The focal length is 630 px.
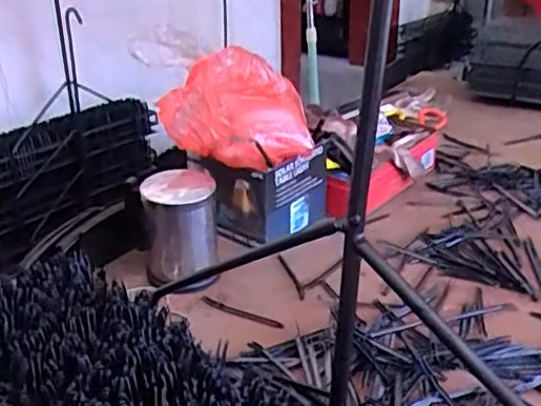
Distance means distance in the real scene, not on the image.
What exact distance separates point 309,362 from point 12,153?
1.200 m

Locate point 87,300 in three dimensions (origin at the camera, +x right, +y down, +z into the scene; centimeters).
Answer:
(-14.0, 7.4, 47.7)

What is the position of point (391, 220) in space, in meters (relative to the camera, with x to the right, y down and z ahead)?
(0.161, 0.023, 0.845)

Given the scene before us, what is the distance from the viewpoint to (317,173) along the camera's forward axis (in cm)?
80.5

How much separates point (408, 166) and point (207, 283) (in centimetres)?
36.1

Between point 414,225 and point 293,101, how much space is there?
227 millimetres

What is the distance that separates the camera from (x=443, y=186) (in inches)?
36.08

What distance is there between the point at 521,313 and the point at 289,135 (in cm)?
31.9

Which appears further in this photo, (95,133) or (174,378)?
(95,133)

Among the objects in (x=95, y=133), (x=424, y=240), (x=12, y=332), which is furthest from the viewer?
(x=95, y=133)

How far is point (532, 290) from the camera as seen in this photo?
0.685 metres

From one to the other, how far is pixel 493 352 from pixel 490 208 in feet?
0.940

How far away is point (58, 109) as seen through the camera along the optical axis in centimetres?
169.2

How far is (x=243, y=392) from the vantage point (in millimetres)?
382

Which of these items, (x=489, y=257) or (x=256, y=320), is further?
(x=489, y=257)

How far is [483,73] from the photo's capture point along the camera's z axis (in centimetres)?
115.9

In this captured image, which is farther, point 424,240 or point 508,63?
point 508,63

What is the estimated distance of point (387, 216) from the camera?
852 mm

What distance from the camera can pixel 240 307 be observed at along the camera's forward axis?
668 mm

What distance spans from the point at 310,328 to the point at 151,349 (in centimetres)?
23.7

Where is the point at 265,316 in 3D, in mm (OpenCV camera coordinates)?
(-5, 116, 645)

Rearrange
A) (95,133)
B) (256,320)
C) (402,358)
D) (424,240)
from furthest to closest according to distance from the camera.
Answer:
(95,133), (424,240), (256,320), (402,358)

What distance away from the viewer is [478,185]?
900 millimetres
